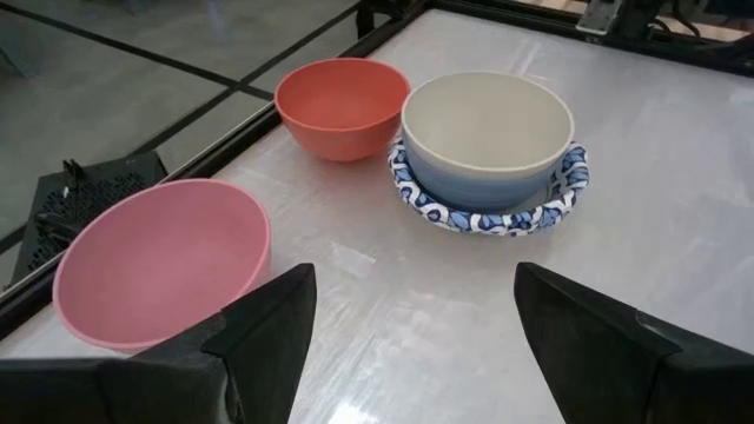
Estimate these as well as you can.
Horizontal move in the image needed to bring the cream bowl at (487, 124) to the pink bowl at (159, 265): left.
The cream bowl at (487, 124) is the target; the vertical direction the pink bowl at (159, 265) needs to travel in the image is up.
